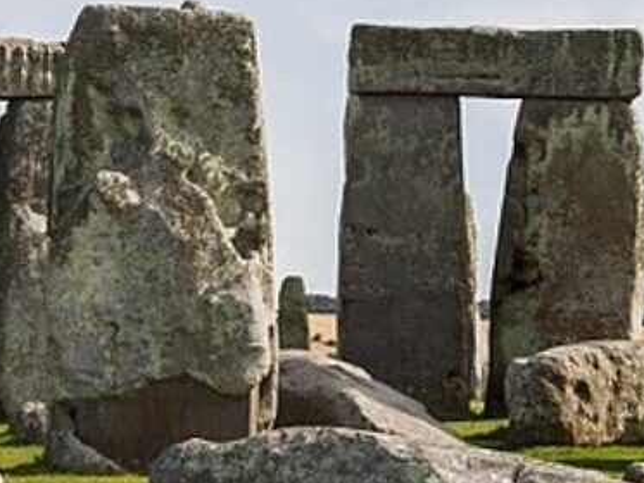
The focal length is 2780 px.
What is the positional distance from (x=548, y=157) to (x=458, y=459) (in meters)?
19.1

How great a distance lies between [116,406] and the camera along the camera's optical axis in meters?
20.6

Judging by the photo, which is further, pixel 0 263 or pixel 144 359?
pixel 0 263

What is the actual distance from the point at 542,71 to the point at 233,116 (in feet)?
41.6

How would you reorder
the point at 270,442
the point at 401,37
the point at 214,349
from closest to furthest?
the point at 270,442 < the point at 214,349 < the point at 401,37

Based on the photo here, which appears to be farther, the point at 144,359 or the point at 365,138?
the point at 365,138

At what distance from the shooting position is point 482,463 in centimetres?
1513

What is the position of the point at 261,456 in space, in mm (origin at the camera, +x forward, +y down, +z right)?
(15483, 1197, -336)

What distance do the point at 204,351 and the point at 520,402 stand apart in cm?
462

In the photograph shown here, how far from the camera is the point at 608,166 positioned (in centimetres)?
3373

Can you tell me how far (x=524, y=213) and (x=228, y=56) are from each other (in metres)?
13.4

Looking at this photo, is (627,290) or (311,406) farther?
(627,290)

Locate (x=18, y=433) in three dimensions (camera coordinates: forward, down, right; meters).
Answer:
(24.94, 1.73, -2.73)

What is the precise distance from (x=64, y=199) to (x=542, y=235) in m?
13.5

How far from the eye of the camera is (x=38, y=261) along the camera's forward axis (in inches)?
1308

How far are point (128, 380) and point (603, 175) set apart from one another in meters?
14.2

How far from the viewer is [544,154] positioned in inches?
1339

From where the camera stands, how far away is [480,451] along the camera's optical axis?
15562mm

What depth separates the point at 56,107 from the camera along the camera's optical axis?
21701mm

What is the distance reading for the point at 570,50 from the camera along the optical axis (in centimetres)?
3346

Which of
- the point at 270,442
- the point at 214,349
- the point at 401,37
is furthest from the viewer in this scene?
the point at 401,37

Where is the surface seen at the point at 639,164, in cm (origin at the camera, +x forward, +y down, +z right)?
(3367, -93, 383)

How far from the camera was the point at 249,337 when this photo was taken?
812 inches
